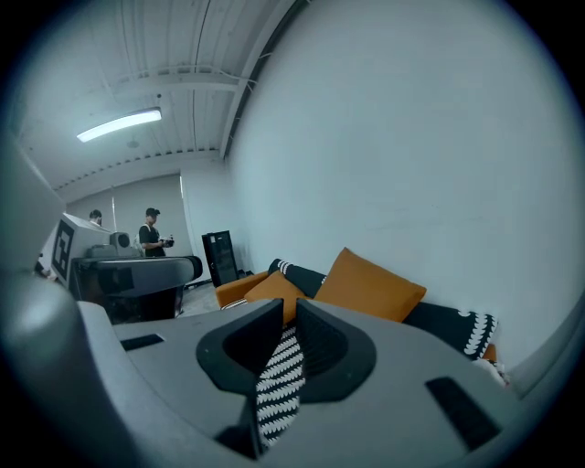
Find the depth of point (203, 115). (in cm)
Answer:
146.9 cm
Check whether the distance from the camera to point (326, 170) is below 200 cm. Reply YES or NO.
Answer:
YES
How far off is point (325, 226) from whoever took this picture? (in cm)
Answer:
78.0 cm
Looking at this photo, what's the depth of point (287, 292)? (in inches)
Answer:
35.1 in
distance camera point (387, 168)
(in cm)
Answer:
43.7 cm
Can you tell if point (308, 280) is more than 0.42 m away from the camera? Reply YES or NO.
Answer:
YES
